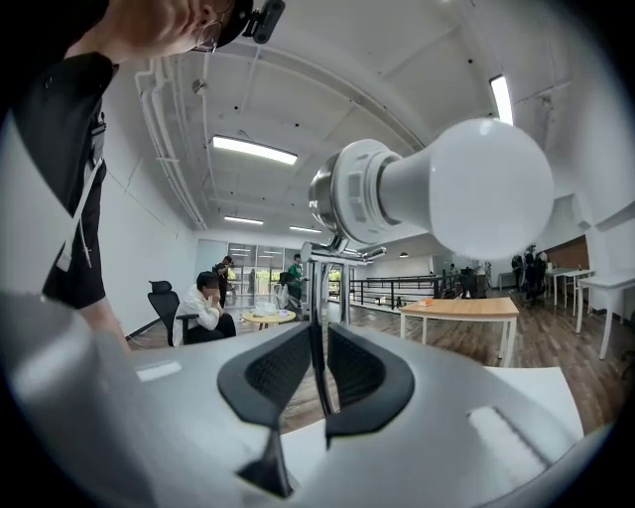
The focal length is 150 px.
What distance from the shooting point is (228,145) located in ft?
5.16

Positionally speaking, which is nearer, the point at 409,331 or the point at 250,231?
the point at 409,331

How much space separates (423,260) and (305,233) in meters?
4.42

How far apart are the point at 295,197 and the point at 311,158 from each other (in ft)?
6.09

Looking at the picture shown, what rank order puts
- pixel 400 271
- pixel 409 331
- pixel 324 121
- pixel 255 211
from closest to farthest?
pixel 324 121 < pixel 409 331 < pixel 400 271 < pixel 255 211

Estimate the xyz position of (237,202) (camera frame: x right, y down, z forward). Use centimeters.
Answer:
(-288.6, -161.8, 460.0)

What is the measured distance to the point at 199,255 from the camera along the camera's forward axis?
13.759 ft

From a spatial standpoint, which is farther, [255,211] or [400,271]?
[255,211]

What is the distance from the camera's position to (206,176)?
3.11 meters

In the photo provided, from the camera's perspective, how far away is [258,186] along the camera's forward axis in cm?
391.8

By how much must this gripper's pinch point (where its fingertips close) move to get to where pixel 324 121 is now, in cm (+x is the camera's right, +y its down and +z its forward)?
(5.7, -218.5, 191.9)

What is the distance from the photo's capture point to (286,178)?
3.64 metres

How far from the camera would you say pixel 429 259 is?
4205mm

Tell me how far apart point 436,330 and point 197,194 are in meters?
6.86

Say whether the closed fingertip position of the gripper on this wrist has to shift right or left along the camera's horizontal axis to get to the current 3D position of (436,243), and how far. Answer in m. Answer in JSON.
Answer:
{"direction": "right", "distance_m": 3.615}

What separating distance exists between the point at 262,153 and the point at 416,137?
8.180 feet

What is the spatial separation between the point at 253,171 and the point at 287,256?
3.18m

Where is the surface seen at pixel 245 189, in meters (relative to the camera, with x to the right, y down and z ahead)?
(-2.274, -1.822, 3.990)

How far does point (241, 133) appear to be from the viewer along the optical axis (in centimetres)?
214.3

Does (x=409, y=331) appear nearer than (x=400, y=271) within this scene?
Yes

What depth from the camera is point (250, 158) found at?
9.299ft

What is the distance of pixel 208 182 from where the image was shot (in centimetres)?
328.4

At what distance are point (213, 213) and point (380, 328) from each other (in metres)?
6.18

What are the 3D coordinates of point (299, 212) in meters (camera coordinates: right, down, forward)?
(-0.871, -1.431, 5.594)

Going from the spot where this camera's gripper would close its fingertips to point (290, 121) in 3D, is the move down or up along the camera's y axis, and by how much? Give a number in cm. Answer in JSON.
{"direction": "up", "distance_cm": 221.5}

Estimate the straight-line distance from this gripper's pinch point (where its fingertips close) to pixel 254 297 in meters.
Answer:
5.56

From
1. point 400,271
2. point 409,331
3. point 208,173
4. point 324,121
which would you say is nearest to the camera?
point 324,121
